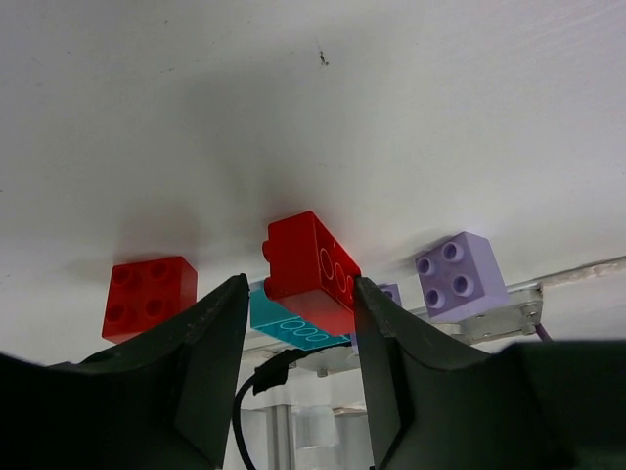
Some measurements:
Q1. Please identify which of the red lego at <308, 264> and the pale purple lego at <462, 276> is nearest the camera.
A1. The red lego.

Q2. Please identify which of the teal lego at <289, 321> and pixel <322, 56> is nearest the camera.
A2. Pixel <322, 56>.

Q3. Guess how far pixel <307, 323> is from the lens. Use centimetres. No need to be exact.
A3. About 20 centimetres.

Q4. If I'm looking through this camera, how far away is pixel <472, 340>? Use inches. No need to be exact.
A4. About 11 inches.

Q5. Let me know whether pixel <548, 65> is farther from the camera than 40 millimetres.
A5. Yep.

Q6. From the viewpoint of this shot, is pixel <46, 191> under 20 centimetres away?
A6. Yep.

